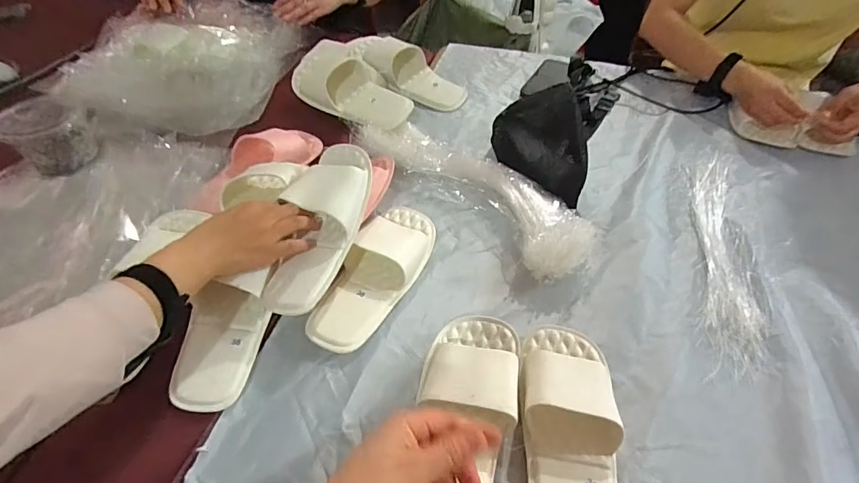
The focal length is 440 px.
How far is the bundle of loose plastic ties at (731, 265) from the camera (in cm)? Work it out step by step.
Edge pixels: (716, 151), (743, 377)
True size ≈ 31.0 cm
Size in pixels = √((743 − 716)² + (377 − 151)²) = 228 px
Depth = focal length × true size ÷ size in pixels = 440 × 31.0 ÷ 228 = 59.8 cm
